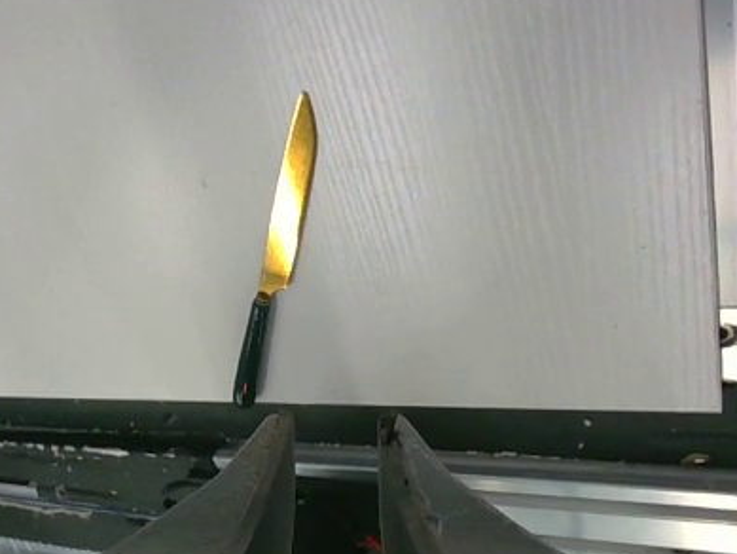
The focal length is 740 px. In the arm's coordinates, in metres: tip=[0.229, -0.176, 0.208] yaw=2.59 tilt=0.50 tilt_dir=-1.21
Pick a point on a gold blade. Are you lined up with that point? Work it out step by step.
Gold blade: at (288, 215)
Spot straight below the gripper: (531, 133)
Gap right in the picture ~ -0.114 m
Gap up in the picture ~ -0.057 m
Picture right, in the arm's axes = (cos(yaw), sin(yaw)) = (cos(2.59), sin(2.59)) = (-0.852, 0.524)
Picture up, in the arm's axes = (-sin(yaw), cos(yaw)) = (-0.524, -0.852)
Move = gap right * picture right + gap up * picture up = -0.114 * (-0.852, 0.524) + (-0.057) * (-0.524, -0.852) = (0.127, -0.011) m
New position = tip + move = (0.229, -0.176) + (0.127, -0.011) = (0.356, -0.187) m
Distance to move = sqrt(0.127**2 + (-0.011)**2) = 0.127 m
Lined up (within 0.02 m)? 0.127 >= 0.02, so no
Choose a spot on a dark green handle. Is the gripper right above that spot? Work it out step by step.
Dark green handle: at (258, 319)
Spot straight below the gripper: (531, 133)
Gap right in the picture ~ -0.133 m
Gap up in the picture ~ -0.120 m
Picture right, in the arm's axes = (cos(yaw), sin(yaw)) = (cos(2.59), sin(2.59)) = (-0.852, 0.524)
Picture up, in the arm's axes = (-sin(yaw), cos(yaw)) = (-0.524, -0.852)
Move = gap right * picture right + gap up * picture up = -0.133 * (-0.852, 0.524) + (-0.120) * (-0.524, -0.852) = (0.176, 0.033) m
New position = tip + move = (0.229, -0.176) + (0.176, 0.033) = (0.405, -0.143) m
Distance to move = sqrt(0.176**2 + 0.033**2) = 0.179 m
Lined up (within 0.02 m)? 0.179 >= 0.02, so no
